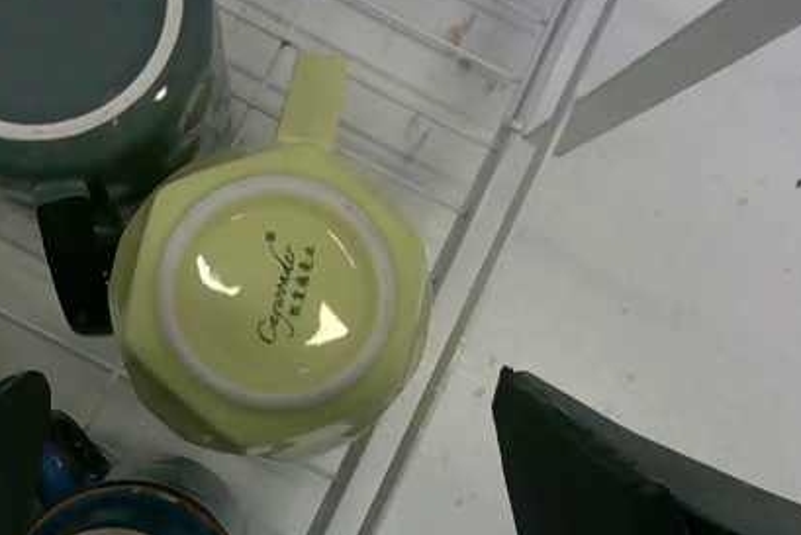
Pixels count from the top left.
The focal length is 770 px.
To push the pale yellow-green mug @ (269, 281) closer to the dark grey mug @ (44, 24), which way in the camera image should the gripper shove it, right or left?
left
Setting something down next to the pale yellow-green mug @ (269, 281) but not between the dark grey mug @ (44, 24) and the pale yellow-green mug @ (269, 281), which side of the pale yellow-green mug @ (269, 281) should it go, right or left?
right
